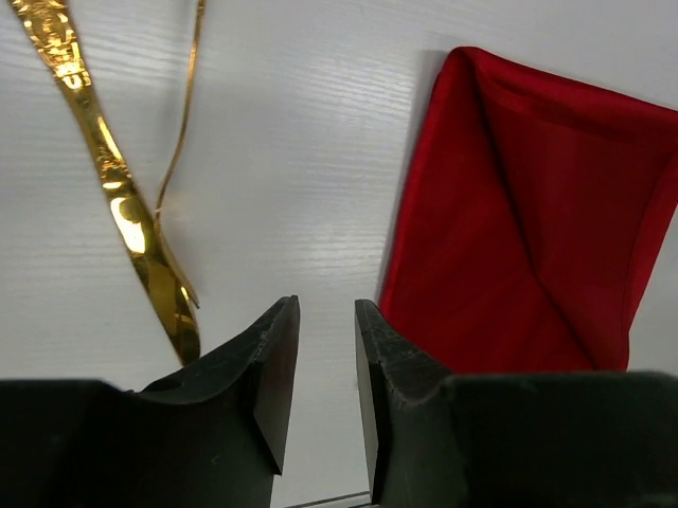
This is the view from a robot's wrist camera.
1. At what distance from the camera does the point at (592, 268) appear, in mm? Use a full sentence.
The depth of the point at (592, 268) is 326 mm.
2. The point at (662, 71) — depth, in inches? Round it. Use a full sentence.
The estimated depth of the point at (662, 71) from the camera is 11 in.
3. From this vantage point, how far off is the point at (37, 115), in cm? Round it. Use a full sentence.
Seen from the camera, the point at (37, 115) lies at a depth of 18 cm.
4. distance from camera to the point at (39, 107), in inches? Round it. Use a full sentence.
From where the picture was taken, the point at (39, 107) is about 7 in away.
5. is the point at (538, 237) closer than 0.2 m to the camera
Nope.
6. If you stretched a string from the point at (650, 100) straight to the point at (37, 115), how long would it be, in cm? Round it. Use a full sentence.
Between the point at (650, 100) and the point at (37, 115), the distance is 38 cm.
